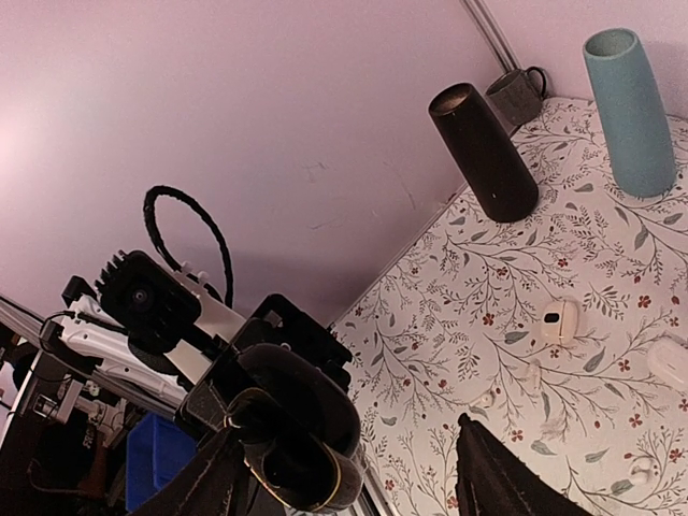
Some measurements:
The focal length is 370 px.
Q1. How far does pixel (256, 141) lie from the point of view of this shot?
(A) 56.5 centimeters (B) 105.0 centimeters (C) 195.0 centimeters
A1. A

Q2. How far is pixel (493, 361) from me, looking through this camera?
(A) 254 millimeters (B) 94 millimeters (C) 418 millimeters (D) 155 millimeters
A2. C

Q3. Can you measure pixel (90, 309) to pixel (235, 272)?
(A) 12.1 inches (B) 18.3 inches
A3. A

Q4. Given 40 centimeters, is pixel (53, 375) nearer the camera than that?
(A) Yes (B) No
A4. B

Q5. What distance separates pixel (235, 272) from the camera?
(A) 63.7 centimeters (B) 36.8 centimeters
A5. A

